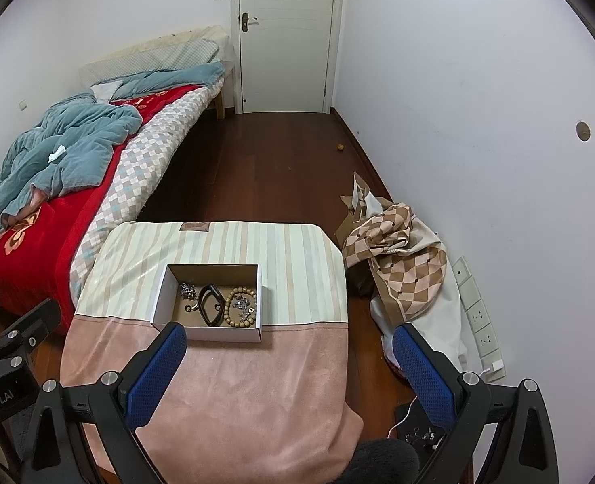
Tell me how far into the scene the spot at (163, 354) sits, measured from the camera. Tell me briefly.
=> Estimated at 82 mm.
Who is nearer to the camera, the spot at (328, 43) or the spot at (377, 66)? Tell me briefly.
=> Should be the spot at (377, 66).
Checking: how far is the spot at (81, 313) from my camera right now? Tell me briefly.
=> Looks like 380 mm.
